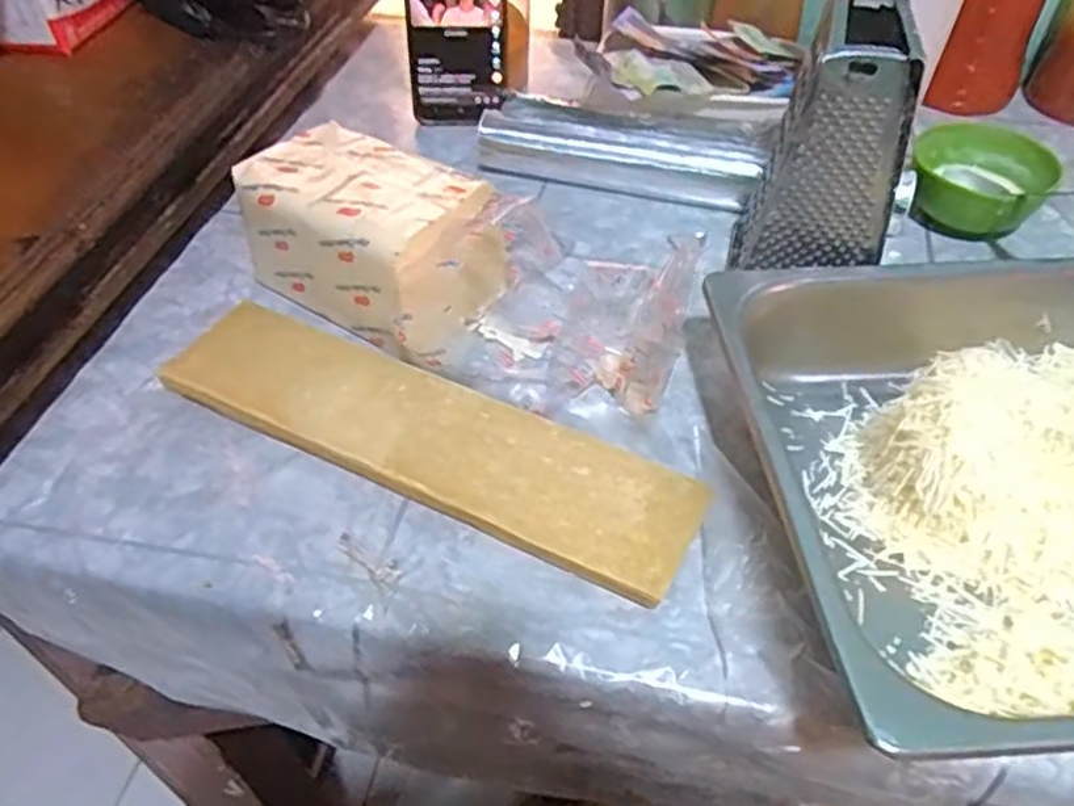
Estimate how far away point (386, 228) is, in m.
0.447
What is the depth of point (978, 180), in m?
0.531
